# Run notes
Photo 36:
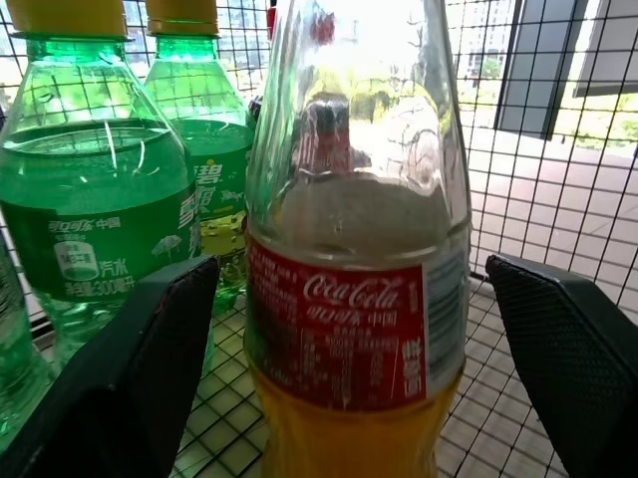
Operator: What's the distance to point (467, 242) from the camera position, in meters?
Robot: 0.078 metres
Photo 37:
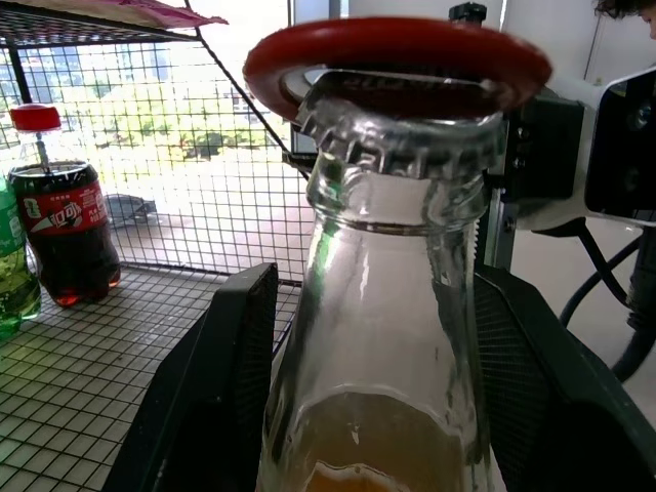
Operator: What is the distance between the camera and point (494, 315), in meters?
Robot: 0.075 metres
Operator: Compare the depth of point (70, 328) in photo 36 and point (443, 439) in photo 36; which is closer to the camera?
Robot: point (70, 328) in photo 36
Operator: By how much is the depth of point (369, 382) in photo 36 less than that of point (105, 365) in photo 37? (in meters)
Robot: 0.197 metres
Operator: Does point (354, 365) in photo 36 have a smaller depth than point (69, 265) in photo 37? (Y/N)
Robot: Y
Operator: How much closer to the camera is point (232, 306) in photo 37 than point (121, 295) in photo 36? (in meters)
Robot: 0.052 metres
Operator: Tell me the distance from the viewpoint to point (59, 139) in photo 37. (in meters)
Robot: 0.306 metres
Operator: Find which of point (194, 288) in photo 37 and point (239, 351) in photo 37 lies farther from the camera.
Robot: point (194, 288) in photo 37
